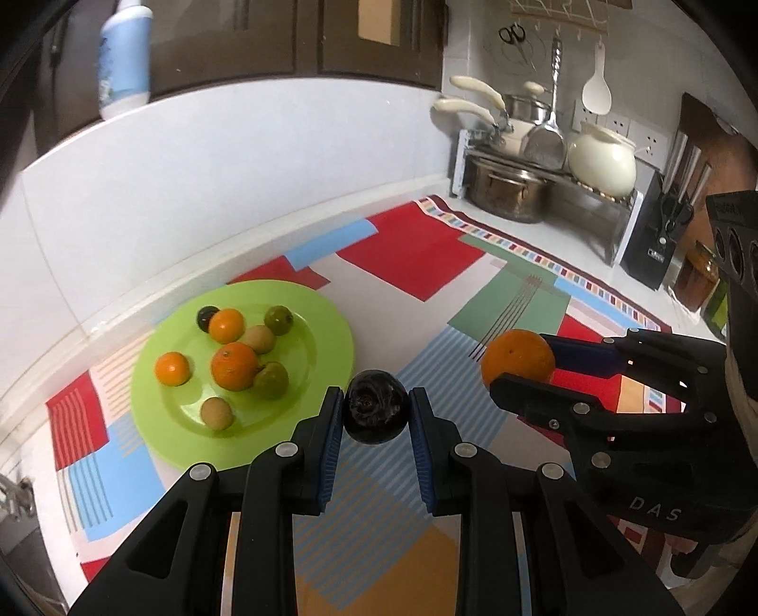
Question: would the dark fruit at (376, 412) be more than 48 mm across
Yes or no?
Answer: no

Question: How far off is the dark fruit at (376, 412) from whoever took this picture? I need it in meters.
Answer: 0.107

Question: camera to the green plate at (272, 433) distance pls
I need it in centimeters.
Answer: 18.8

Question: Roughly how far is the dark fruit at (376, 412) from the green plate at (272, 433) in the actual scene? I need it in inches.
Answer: 4.7

